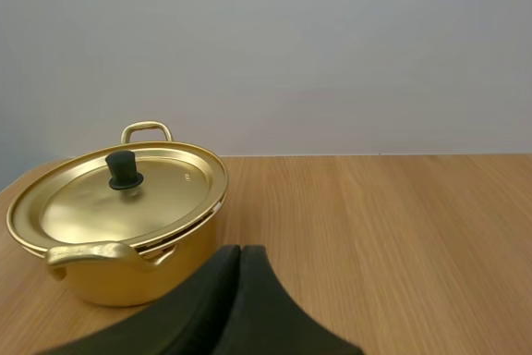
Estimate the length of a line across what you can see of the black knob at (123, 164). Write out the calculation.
True span ≈ 3.0 cm
Opposite edges: (122, 151), (127, 188)
Span in pixels = √((127 - 122)² + (188 - 151)²) = 37 px
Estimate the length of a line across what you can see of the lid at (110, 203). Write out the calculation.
True span ≈ 16.0 cm
Opposite edges: (30, 249), (206, 150)
Span in pixels = √((206 - 30)² + (249 - 150)²) = 202 px
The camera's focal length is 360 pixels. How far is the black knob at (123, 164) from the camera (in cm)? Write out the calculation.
Distance = focal length · true span / span in pixels = 360 · 3.0 / 37 = 29.2 cm
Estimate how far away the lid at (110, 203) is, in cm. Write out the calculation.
Distance = focal length · true span / span in pixels = 360 · 16.0 / 202 = 28.5 cm
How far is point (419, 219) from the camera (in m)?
0.367
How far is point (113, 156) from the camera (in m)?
0.278
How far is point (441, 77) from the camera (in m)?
0.444
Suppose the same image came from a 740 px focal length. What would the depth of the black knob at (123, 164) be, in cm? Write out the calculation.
Distance = focal length · true span / span in pixels = 740 · 3.0 / 37 = 60.0 cm
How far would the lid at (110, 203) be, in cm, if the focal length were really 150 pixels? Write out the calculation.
Distance = focal length · true span / span in pixels = 150 · 16.0 / 202 = 11.9 cm
